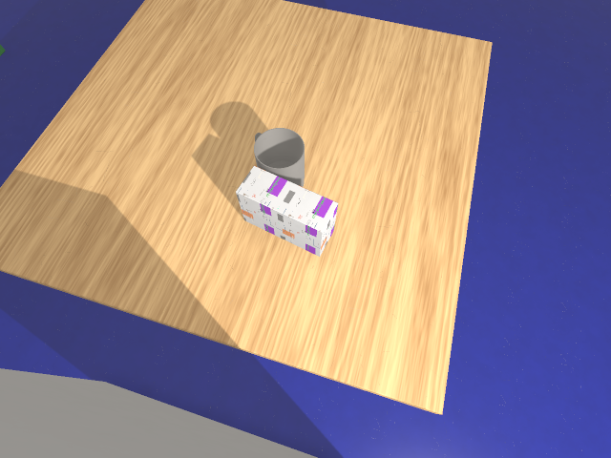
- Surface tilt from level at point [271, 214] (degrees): 89
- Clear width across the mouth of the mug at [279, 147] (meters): 0.085
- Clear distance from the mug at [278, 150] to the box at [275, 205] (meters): 0.008
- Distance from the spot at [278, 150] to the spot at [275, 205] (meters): 0.168
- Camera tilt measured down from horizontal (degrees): 65
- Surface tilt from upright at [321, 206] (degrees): 90
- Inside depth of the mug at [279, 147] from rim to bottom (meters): 0.096
